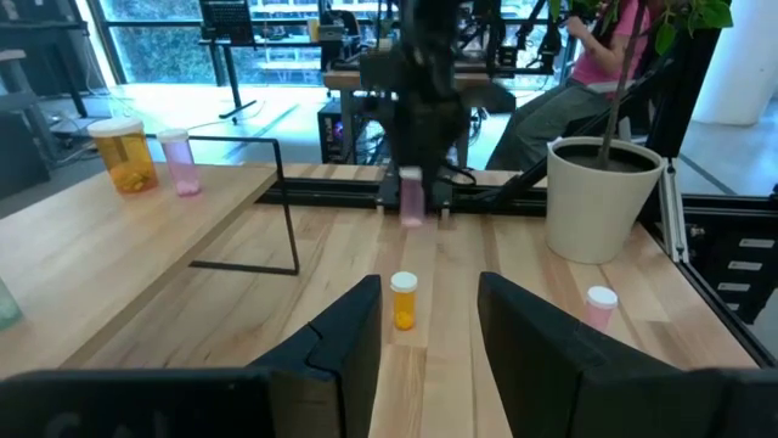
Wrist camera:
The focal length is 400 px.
The small orange white-capped medicine bottle near x=404, y=279 — depth, in inches? Leave out the unit. -> 15.9
How far is it from the fingertips to the white pot near x=598, y=198, in inches? Leave out the unit. -> 17.2
Sideways distance, fingertips to the pink bottle near x=174, y=138, in inches? Leave out the unit. Use signs: + is right. -> -8.3
How far does the arm still need to advance before the fingertips are even with the pink bottle near x=174, y=138, in inches? Leave out the unit. -> 10.4
Is my end effector aligned on the small orange white-capped medicine bottle near x=404, y=279 inside 2 in? Answer yes or no. -> no
